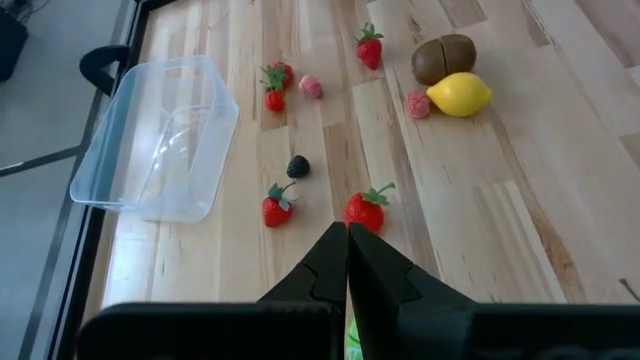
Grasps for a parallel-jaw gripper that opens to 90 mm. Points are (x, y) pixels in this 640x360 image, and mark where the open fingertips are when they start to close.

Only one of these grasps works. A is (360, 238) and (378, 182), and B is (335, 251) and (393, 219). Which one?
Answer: A

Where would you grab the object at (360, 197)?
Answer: [[339, 224], [397, 197]]

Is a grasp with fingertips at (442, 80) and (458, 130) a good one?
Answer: No

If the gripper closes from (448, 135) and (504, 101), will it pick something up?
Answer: No

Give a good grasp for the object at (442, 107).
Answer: [[404, 110], [493, 93]]

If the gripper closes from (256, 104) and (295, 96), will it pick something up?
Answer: Yes

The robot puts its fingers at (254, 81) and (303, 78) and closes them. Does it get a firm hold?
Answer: Yes

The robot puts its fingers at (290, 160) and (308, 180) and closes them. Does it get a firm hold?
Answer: Yes

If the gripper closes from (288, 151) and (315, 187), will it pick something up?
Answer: Yes

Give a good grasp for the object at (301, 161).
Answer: [[285, 156], [315, 185]]

